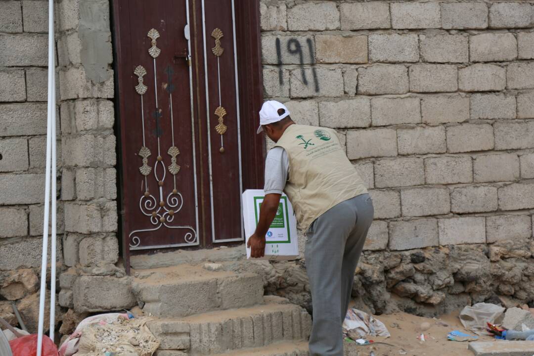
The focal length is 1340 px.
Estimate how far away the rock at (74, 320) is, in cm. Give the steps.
Endpoints: (82, 313), (61, 334)
Physical size ≈ 23.5 cm
Apparent size = sqrt((82 - 61)^2 + (334 - 313)^2) = 30 px
Distance from the camera = focal length * physical size / apparent size = 1340 * 23.5 / 30 = 1049.7 cm
